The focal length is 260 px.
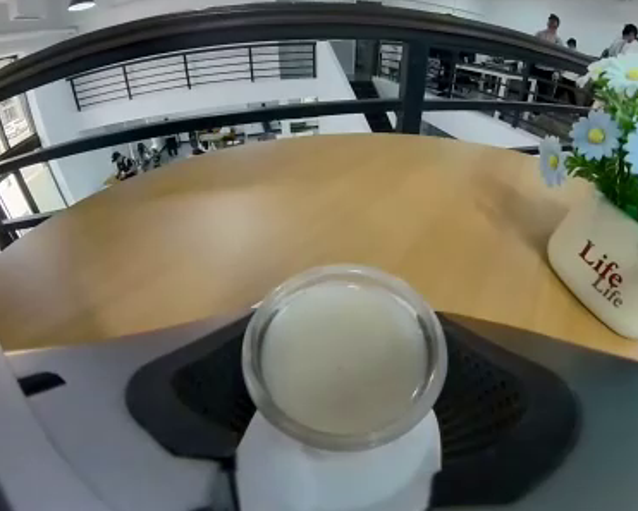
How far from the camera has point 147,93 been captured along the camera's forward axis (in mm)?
4340

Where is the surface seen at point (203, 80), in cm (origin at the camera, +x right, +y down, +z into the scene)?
(-261.8, -361.2, 458.7)

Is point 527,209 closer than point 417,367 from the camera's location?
No

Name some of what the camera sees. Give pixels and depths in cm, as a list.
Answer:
- cup (339, 358): 8.0 cm

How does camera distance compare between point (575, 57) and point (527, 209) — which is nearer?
point (527, 209)

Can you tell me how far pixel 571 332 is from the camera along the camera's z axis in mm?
137

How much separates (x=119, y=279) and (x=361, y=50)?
240.58 inches

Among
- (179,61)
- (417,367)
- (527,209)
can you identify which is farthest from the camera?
(179,61)

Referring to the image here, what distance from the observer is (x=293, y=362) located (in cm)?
8.2

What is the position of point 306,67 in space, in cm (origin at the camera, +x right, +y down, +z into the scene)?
(-36.4, -407.3, 476.5)

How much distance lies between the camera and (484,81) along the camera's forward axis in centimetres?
280.2

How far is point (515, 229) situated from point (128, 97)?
22.000 ft

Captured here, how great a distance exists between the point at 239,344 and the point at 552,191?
385mm

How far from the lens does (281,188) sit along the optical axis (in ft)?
0.952

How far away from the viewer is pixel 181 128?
0.505 m

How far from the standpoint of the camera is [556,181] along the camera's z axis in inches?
5.05

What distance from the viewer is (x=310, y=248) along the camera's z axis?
8.66 inches

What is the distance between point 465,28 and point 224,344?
2.528ft
